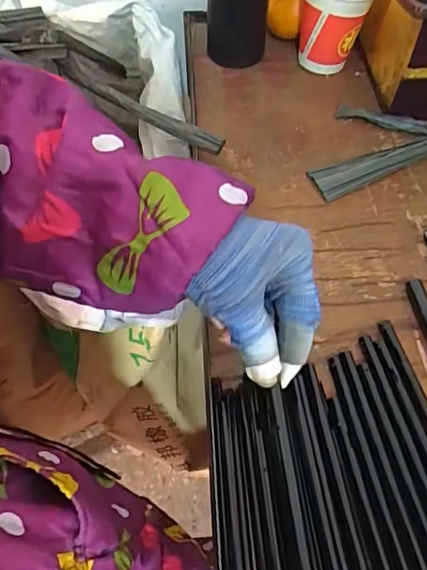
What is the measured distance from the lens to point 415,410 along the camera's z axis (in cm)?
31.6

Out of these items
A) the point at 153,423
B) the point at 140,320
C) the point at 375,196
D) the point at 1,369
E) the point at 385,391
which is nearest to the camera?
the point at 385,391

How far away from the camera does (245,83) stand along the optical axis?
0.501 meters

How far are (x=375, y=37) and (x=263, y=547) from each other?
1.608 ft

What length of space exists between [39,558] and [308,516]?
155 mm

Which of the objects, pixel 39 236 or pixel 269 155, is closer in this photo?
pixel 39 236

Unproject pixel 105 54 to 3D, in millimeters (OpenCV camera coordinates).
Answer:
(-125, -266, 539)

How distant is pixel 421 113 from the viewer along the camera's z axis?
0.462 meters

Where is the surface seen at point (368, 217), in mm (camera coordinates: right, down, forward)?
(135, -59, 411)

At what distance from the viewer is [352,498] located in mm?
283

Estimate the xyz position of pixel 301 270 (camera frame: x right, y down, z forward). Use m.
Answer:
(0.049, -0.008, 0.260)

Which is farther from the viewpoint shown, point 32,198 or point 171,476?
point 171,476

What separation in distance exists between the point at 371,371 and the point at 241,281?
0.449ft

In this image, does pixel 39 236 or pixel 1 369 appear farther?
pixel 1 369

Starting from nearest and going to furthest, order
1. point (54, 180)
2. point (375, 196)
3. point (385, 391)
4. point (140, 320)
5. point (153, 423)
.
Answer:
1. point (54, 180)
2. point (385, 391)
3. point (375, 196)
4. point (140, 320)
5. point (153, 423)

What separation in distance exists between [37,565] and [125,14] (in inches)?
20.41

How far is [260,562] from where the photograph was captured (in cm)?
26.6

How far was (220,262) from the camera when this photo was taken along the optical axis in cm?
24.6

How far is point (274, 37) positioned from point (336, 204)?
25.5 cm

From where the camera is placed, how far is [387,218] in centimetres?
41.1

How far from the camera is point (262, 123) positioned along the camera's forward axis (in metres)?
0.473

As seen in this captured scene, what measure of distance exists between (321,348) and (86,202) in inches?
7.63

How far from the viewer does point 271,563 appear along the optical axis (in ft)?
0.867
